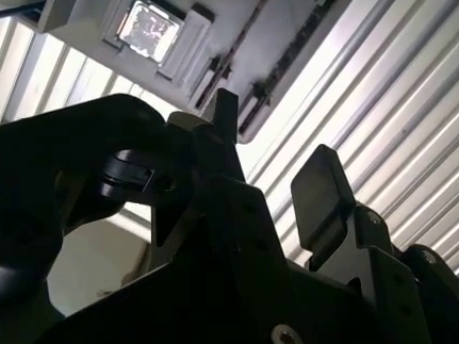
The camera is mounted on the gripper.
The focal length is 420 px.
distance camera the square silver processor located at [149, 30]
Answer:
about 285mm
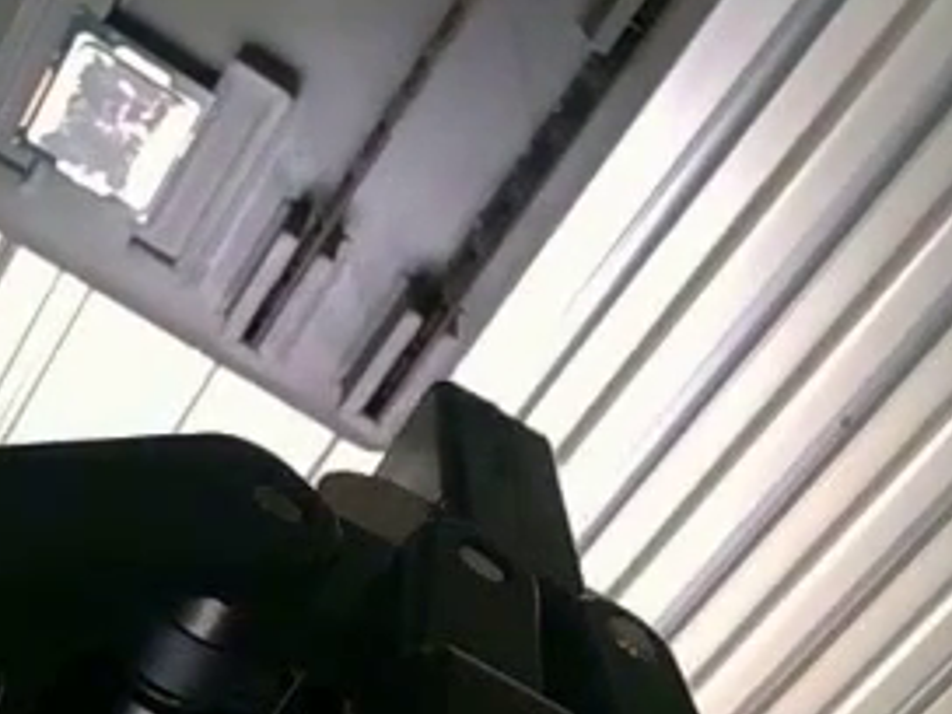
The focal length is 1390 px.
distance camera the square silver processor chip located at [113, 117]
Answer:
about 329mm
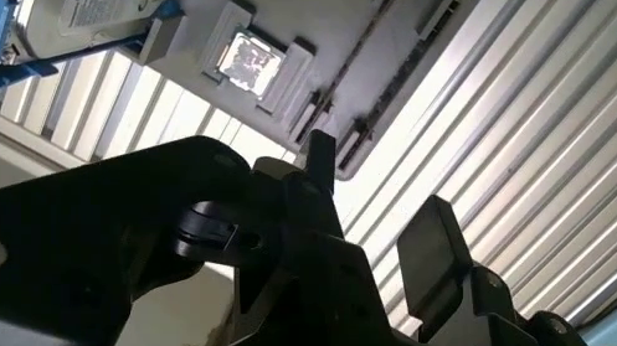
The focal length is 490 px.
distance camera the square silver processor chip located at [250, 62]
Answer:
about 328mm
